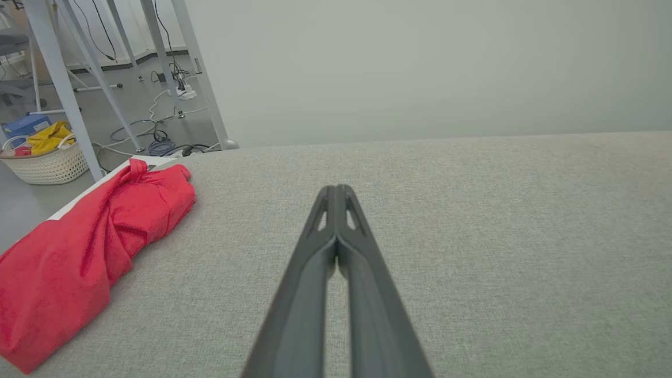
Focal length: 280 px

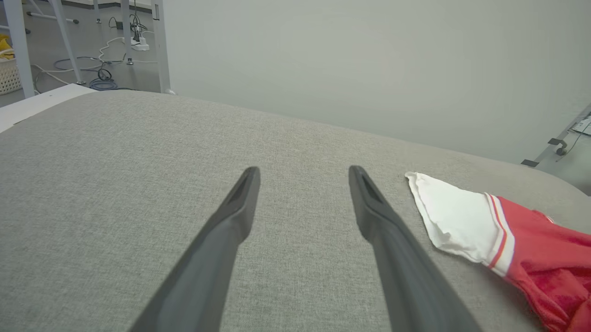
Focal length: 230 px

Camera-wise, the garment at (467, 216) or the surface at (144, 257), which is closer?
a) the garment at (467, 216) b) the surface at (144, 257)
b
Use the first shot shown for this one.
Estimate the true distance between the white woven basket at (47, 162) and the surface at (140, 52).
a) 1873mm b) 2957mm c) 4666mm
a
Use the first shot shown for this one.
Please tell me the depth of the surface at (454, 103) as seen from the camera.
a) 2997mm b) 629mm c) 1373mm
b
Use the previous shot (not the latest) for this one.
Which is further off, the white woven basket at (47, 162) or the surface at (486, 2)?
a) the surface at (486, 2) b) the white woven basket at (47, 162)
b
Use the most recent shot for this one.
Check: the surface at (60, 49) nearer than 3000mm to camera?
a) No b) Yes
b
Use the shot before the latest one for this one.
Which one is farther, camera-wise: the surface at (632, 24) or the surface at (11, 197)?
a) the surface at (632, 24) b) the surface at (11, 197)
b
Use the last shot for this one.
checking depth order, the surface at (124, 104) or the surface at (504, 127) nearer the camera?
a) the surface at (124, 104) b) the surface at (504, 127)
a
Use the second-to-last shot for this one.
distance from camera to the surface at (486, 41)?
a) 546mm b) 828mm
a
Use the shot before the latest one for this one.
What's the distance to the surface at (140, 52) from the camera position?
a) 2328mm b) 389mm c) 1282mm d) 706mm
a
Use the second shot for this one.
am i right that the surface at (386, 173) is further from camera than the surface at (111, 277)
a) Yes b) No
a
